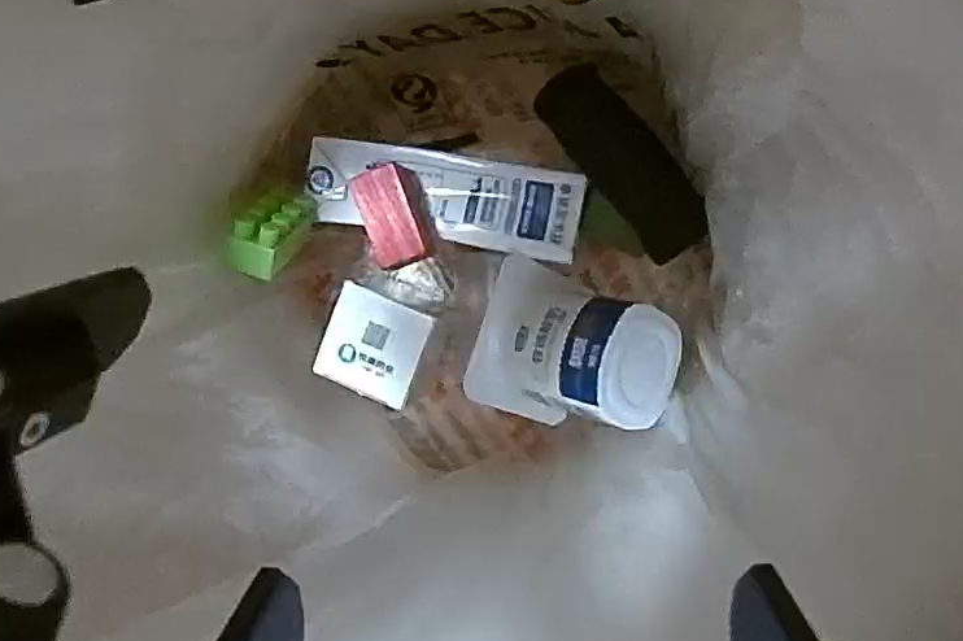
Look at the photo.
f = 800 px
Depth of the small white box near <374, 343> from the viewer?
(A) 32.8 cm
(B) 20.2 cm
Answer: A
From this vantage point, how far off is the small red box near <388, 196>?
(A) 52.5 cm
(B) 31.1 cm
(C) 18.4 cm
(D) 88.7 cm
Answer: B
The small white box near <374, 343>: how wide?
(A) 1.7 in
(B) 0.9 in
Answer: A
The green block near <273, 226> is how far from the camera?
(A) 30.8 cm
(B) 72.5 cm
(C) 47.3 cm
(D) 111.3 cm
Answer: A
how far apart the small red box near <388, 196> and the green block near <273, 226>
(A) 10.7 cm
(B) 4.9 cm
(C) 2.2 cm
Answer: B
